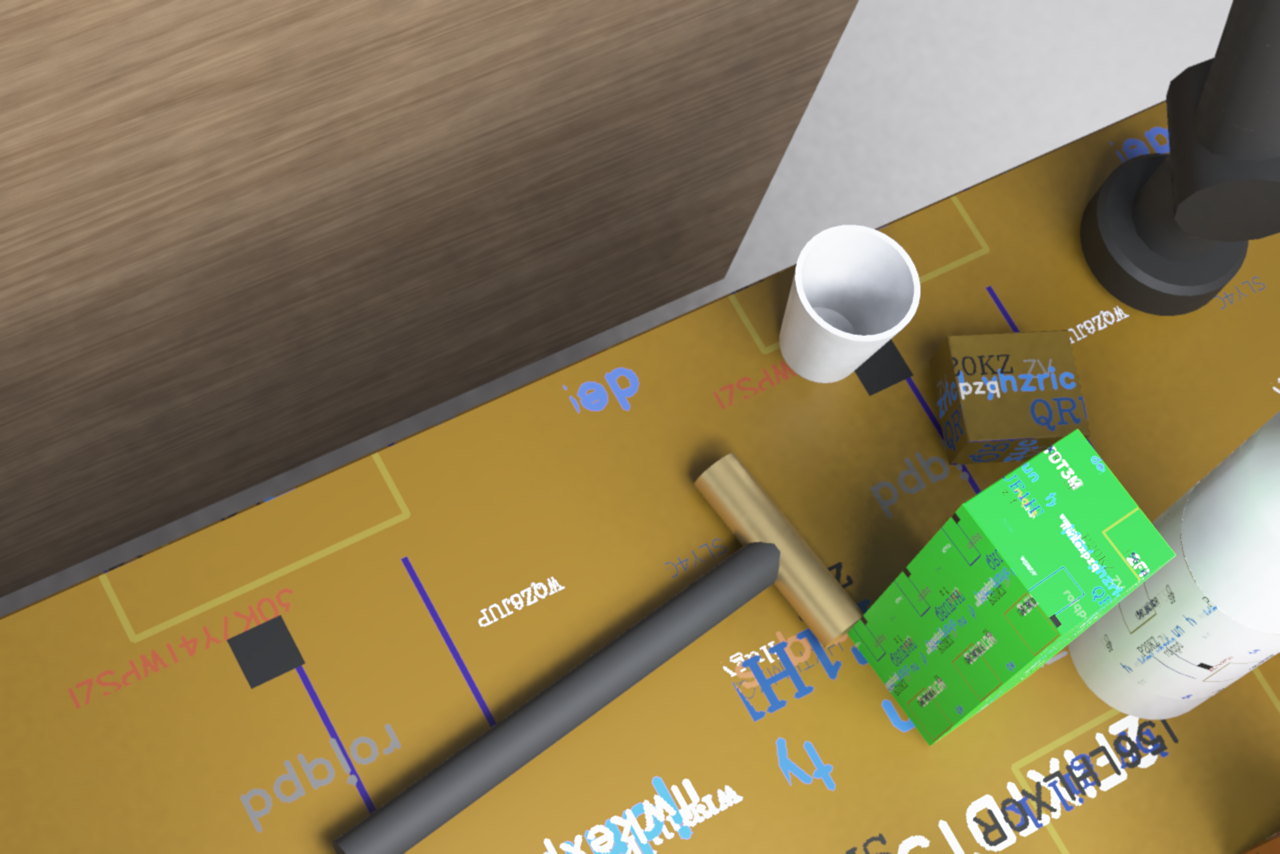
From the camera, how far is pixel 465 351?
2.00 metres

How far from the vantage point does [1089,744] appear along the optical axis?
118.1cm

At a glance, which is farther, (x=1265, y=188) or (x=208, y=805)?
(x=1265, y=188)

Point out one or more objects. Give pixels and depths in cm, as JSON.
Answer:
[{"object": "box", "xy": [1008, 585], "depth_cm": 100.3}, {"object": "cup", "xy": [847, 298], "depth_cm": 123.4}]

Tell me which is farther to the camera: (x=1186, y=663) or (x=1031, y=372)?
(x=1031, y=372)

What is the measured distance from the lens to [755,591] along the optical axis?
1.16m

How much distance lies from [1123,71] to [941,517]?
1.29m

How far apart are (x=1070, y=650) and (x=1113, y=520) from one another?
204mm

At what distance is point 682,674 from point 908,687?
11.6cm

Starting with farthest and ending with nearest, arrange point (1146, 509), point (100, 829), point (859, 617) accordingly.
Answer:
point (1146, 509) → point (859, 617) → point (100, 829)

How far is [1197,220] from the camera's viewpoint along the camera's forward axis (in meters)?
1.20

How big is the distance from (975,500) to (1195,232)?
0.29 meters

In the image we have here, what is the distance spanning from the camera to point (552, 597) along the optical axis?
115.8 centimetres

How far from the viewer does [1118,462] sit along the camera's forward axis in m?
1.25

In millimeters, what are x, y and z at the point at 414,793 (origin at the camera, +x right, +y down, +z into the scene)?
(-109, 177, 1083)

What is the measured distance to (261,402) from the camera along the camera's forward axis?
6.092 ft

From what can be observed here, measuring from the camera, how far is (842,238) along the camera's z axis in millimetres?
1188

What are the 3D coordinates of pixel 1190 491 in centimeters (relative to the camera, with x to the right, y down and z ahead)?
(26.4, 3.1, 107.8)
